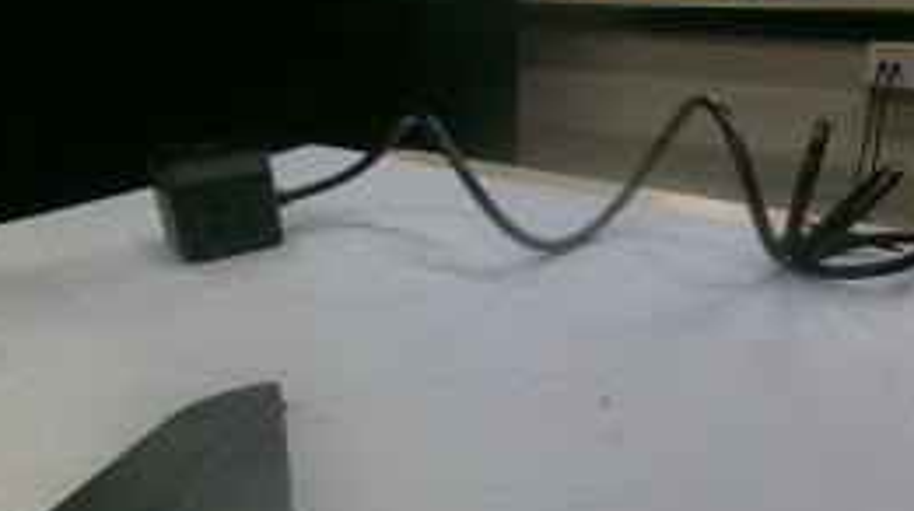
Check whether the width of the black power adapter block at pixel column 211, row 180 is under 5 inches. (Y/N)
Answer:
Y
